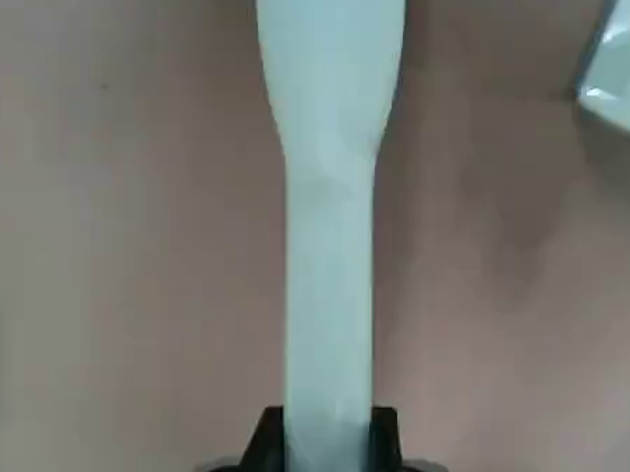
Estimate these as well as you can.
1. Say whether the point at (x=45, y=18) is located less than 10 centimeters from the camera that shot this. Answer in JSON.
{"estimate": false}
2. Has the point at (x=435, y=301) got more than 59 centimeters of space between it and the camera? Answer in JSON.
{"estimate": false}
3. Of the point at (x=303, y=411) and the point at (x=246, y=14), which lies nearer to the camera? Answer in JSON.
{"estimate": "point at (x=303, y=411)"}
